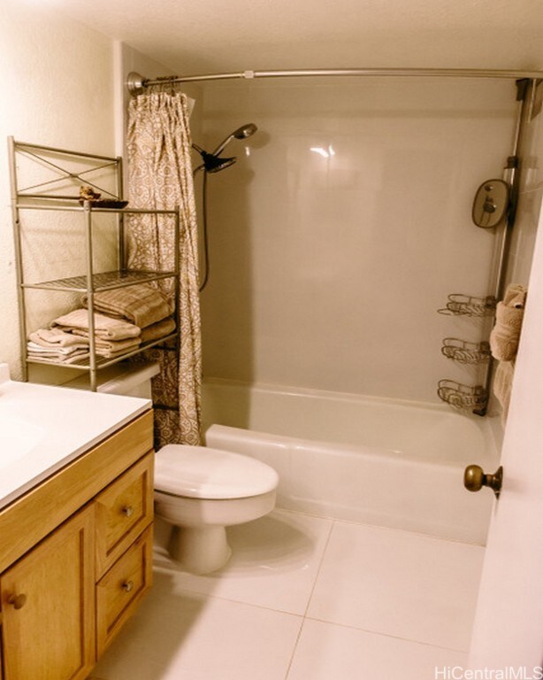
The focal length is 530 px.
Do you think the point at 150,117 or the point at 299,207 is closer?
the point at 150,117

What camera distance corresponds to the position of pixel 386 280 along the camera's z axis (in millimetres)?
2869

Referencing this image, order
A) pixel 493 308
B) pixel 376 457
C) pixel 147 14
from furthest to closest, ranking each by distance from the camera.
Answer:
pixel 493 308 > pixel 376 457 > pixel 147 14

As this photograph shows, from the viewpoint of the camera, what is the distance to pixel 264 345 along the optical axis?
3.15 m

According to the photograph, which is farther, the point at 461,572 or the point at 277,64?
the point at 277,64

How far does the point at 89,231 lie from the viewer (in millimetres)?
1655

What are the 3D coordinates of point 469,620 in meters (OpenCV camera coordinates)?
(0.68, 0.97, 1.82)

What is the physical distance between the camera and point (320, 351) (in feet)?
10.0

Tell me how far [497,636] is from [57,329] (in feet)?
5.32

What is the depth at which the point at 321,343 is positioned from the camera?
304cm

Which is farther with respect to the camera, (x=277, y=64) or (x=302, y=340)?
(x=302, y=340)

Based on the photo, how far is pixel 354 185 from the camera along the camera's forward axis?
2826 mm

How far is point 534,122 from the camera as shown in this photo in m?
2.36

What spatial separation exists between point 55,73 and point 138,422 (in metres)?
1.26

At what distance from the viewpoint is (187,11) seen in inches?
71.9

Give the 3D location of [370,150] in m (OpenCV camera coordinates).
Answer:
(0.52, -0.99, 2.77)

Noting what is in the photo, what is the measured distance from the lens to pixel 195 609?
1829 mm

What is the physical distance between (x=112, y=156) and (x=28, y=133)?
0.52 metres

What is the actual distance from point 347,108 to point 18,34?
1639 millimetres

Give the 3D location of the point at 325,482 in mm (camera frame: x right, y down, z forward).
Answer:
(242, 633, 2355)

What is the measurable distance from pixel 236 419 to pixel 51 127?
5.99ft

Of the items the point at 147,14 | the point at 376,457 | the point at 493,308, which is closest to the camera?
the point at 147,14

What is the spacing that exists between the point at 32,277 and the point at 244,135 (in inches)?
53.6
